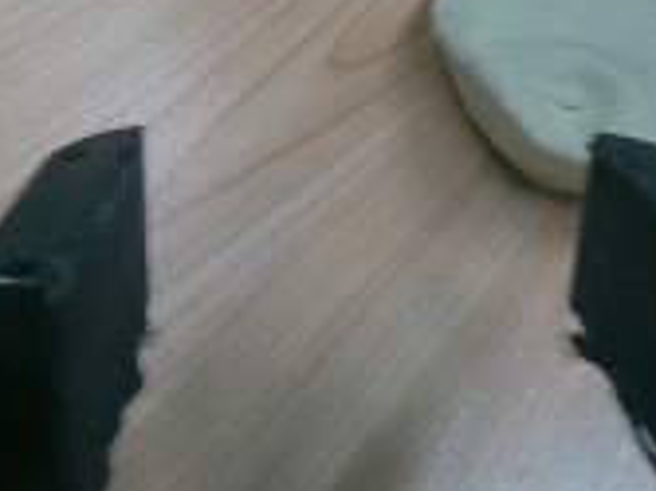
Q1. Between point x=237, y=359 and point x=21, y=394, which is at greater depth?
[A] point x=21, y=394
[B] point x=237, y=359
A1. B

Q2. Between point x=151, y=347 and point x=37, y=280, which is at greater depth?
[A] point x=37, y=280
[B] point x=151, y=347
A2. B

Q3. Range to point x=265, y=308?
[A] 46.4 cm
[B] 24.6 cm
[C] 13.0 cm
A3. C

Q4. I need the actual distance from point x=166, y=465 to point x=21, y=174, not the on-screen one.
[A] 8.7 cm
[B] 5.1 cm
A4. B

